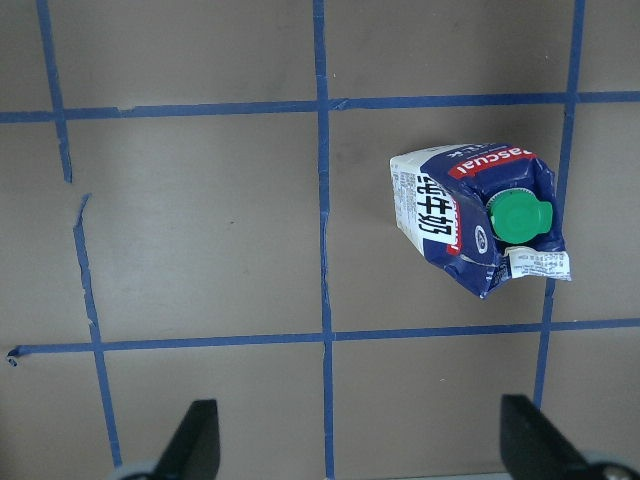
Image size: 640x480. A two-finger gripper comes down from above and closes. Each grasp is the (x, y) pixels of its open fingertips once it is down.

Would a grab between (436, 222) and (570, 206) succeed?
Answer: Yes

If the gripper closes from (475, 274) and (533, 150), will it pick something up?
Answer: No

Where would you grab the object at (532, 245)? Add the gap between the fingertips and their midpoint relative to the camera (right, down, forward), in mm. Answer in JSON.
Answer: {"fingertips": [[436, 281], [570, 244]], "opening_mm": 88, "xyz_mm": [117, 15, 300]}

